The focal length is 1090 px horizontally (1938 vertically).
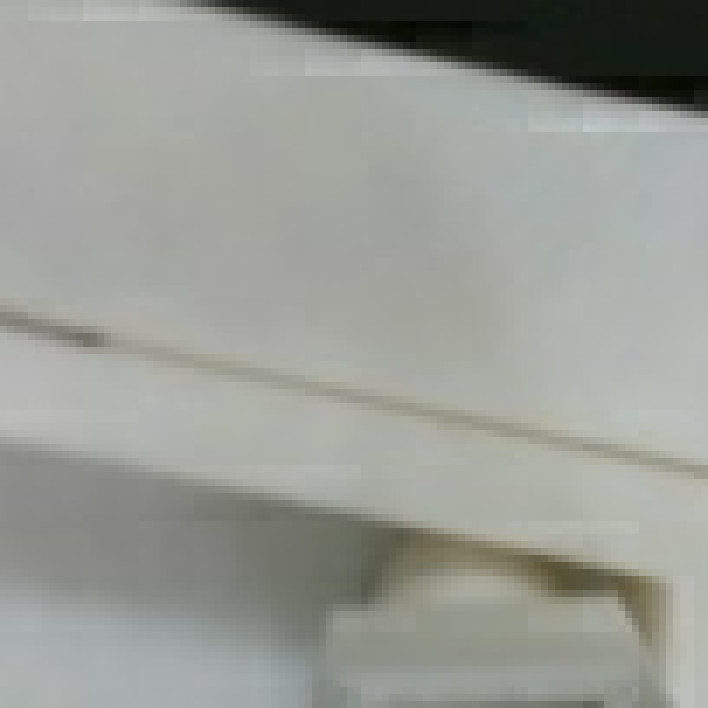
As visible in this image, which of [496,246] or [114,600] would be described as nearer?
[496,246]

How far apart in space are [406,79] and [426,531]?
0.095ft

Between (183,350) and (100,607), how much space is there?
0.122 ft

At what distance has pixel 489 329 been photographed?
0.119 metres

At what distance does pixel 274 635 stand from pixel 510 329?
0.046m

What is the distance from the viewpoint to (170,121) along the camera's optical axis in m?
0.120

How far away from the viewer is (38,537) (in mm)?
150

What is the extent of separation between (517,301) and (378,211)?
0.053 ft

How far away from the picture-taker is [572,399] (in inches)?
4.66

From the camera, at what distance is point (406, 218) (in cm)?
11.9

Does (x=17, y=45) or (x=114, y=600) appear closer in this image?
(x=17, y=45)

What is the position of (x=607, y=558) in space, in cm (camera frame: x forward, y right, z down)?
(11.8, 2.8, 1.3)

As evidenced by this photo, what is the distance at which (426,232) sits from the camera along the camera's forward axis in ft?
0.389

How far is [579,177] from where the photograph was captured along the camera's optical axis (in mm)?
117

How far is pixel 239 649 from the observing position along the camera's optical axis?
0.148 metres

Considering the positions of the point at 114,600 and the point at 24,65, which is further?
the point at 114,600

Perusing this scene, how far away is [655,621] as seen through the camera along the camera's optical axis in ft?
0.389

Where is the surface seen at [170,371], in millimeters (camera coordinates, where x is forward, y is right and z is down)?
(122, -20, 1)

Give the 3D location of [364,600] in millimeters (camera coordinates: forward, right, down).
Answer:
(146, 1, 19)

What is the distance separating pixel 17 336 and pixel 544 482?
0.059m

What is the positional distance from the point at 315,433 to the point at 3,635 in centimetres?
5.5
